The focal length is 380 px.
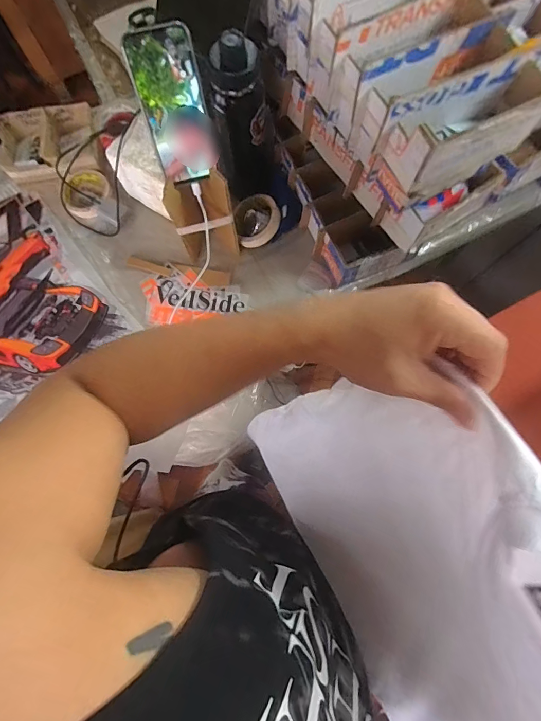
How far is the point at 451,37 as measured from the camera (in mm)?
417

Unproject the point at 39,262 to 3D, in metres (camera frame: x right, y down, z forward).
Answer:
(-0.445, -0.189, 0.728)

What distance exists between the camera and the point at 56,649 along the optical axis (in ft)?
0.447

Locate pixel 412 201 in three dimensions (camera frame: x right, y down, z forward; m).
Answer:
(0.191, -0.213, 0.509)

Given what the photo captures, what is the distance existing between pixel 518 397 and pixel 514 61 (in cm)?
39.3

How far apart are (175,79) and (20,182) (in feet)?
1.585

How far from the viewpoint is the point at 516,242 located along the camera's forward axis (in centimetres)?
85.9

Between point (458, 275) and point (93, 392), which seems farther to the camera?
point (458, 275)

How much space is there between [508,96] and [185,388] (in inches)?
19.64

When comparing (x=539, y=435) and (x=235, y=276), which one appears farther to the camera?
(x=235, y=276)

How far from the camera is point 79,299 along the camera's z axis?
2.300 feet

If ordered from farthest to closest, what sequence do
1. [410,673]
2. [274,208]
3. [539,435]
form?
[274,208], [539,435], [410,673]

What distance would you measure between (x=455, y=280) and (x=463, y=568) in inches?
38.98

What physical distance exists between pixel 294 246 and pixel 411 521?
0.541 meters

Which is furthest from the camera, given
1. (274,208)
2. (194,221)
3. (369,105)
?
(274,208)

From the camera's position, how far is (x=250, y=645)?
7.73 inches

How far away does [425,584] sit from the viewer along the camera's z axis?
0.321 metres

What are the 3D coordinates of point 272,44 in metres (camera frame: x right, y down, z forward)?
(0.004, -0.513, 0.616)

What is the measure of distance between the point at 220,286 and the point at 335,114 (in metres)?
0.322

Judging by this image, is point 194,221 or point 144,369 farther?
point 194,221

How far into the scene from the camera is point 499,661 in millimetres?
276

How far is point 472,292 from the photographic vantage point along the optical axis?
3.317 feet

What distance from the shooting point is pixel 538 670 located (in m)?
0.260
